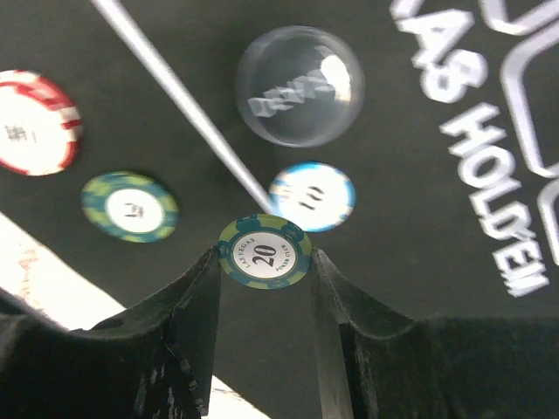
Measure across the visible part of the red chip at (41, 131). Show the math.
Actual span ≈ 4.4 cm
Endpoints: (41, 76), (41, 175)
Span in the image = 175 - 76 = 99 px
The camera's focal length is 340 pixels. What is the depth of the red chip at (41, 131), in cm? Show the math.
Distance from the camera = focal length * actual span / span in the image = 340 * 4.4 / 99 = 15.1 cm
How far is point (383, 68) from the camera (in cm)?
14.6
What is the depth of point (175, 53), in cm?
14.1
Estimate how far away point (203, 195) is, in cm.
17.8
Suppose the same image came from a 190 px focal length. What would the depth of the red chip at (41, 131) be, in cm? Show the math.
Distance from the camera = focal length * actual span / span in the image = 190 * 4.4 / 99 = 8.4 cm
